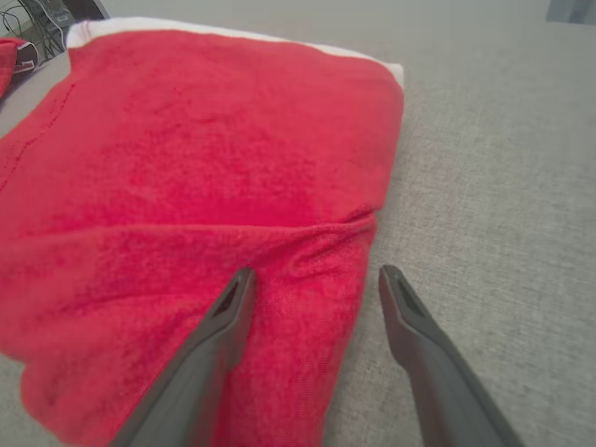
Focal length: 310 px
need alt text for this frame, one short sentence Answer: Two dark gripper fingers over soft red cloth on a plain gray surface.
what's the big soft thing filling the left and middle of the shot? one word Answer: cloth
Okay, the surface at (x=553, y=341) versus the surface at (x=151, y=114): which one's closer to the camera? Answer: the surface at (x=553, y=341)
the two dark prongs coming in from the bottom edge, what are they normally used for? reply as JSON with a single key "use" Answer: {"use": "grasping and holding objects"}
